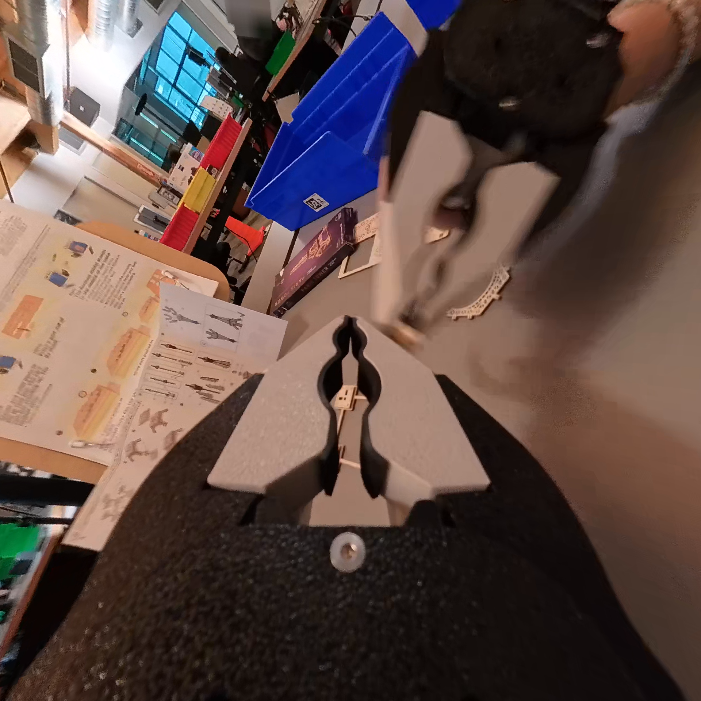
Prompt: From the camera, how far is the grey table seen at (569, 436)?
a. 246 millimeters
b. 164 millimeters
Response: b

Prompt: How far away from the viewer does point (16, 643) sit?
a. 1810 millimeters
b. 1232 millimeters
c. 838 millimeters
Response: b

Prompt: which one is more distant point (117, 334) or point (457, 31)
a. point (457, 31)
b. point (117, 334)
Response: b

